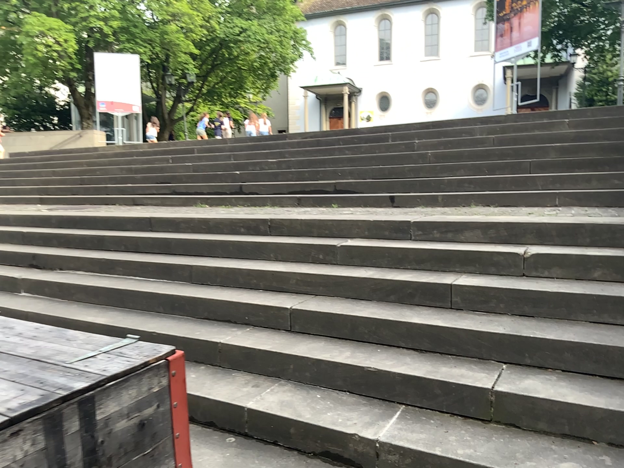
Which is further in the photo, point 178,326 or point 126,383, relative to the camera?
point 178,326

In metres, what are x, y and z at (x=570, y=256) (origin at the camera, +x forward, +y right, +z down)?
(2.85, 1.44, 0.12)

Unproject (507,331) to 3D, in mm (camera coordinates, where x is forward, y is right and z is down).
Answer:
(2447, 942, 457)

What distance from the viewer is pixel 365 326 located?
2.81m

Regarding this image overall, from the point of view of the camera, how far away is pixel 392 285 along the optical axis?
10.1 feet

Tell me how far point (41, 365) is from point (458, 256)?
2417 mm

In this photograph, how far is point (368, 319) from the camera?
9.36 ft

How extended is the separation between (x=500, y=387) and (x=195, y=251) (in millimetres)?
2644

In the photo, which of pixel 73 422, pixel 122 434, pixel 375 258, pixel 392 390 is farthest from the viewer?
pixel 375 258

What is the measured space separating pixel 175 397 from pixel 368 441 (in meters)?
0.91

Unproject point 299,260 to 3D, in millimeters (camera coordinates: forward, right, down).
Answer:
(3641, -49, 186)

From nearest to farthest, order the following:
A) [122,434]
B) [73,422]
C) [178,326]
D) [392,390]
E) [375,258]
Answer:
[73,422], [122,434], [392,390], [178,326], [375,258]

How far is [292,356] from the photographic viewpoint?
267 centimetres

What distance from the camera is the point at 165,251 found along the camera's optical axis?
4.27 metres

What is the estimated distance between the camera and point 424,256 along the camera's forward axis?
327 centimetres

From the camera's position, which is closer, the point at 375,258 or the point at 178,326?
the point at 178,326

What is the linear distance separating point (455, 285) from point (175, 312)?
1.76 meters

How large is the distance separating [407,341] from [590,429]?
2.88 feet

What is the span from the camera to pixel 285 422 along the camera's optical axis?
2.31 meters

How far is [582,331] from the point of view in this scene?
91.9 inches

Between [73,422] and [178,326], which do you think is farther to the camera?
[178,326]

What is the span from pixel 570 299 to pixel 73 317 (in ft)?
10.4

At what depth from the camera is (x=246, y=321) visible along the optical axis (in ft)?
10.3
